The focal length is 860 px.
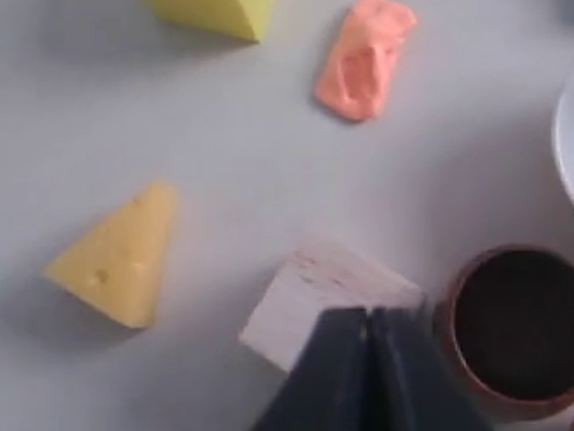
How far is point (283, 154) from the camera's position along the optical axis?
0.456m

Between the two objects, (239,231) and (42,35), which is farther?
(42,35)

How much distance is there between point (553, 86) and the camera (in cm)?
44.1

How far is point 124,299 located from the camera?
1.377ft

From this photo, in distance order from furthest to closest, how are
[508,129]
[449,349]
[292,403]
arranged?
[508,129] > [449,349] > [292,403]

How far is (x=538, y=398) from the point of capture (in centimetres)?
36.6

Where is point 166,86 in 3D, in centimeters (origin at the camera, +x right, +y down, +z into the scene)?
(-6.6, -7.1, 47.4)

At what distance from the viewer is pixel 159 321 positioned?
44.9 centimetres

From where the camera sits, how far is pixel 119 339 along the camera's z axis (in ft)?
1.477

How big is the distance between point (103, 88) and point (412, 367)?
0.408 m

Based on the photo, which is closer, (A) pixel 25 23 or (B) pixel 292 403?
(B) pixel 292 403

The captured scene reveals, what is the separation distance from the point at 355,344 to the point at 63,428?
372 millimetres

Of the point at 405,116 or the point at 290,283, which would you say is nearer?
the point at 290,283

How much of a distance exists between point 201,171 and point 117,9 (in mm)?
108

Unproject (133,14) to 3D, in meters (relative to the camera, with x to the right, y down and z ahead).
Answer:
(-0.086, -0.113, 0.485)

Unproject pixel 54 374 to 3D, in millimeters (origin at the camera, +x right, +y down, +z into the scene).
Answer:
(-114, 78, 452)

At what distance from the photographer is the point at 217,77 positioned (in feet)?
1.543

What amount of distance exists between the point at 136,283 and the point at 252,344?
0.075 m

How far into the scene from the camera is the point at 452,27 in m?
0.455

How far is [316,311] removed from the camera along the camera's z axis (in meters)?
0.376

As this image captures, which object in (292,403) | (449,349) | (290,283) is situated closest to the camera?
(292,403)

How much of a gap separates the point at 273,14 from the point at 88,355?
20.3 centimetres

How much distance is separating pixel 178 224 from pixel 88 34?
123mm
